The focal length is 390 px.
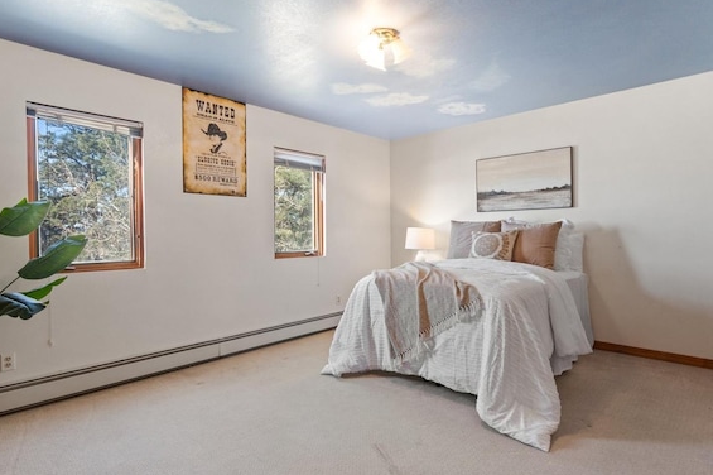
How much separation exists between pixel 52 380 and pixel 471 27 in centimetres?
341

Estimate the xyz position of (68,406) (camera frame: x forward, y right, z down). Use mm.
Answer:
(2550, -1813, 1062)

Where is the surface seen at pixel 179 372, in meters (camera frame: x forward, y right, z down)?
(3.15, -1.39, 1.06)

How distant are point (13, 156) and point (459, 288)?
114 inches

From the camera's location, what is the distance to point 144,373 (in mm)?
3014

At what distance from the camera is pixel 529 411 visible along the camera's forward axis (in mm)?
2039

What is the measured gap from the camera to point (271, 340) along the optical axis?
384cm

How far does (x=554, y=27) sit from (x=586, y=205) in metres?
1.84

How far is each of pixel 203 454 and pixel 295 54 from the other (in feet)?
7.89

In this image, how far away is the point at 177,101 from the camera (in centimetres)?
321

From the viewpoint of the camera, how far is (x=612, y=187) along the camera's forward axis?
3.37 metres

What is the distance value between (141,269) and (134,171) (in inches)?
29.8

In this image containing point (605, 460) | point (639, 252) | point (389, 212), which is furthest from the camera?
point (389, 212)

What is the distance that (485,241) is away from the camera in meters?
3.51

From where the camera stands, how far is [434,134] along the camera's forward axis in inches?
184

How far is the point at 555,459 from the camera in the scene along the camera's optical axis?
1808 millimetres

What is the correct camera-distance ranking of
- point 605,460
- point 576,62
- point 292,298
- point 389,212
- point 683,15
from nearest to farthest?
point 605,460, point 683,15, point 576,62, point 292,298, point 389,212

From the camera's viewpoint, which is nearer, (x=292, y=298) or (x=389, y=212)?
(x=292, y=298)

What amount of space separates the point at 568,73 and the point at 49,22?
340 centimetres

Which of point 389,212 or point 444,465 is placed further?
point 389,212

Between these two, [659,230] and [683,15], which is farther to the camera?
[659,230]

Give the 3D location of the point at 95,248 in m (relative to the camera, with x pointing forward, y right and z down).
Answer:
(2.88, -1.87, 0.08)

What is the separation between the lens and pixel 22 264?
252 cm
